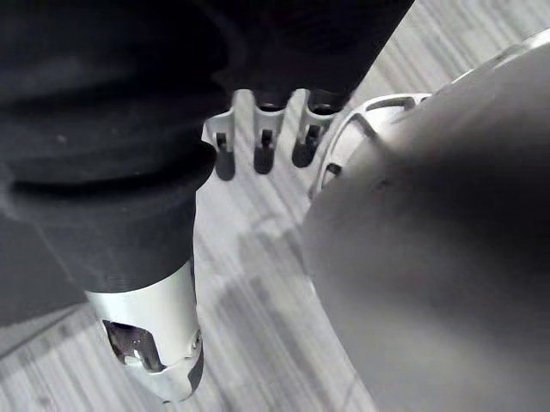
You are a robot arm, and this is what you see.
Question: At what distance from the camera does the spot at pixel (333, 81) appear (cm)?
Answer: 7.8

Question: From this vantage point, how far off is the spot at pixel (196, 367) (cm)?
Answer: 11.2

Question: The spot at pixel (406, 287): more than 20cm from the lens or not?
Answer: No

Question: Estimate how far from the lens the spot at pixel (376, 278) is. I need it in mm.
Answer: 104

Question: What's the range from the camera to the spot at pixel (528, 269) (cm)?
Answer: 6.0

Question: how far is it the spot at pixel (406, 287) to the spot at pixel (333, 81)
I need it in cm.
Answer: 7.5

